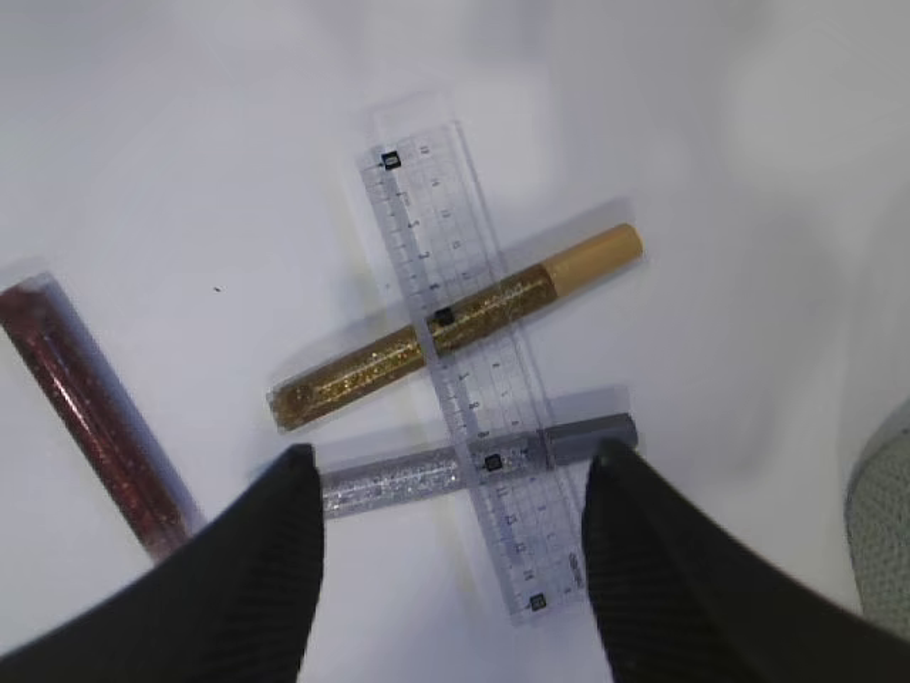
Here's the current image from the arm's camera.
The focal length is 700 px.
Query: How big is the sideways gap from the hand to the ruler at <418, 174>, and which way (centimeters)? Tell me briefly.
Result: About 0.8 cm to the left.
Query: the red glitter glue tube at <54, 345> less than 30 cm from the end effector fingertips
Result: Yep
Query: Under 20 cm from my fingertips to the gold glitter glue tube at <307, 397>?
Result: Yep
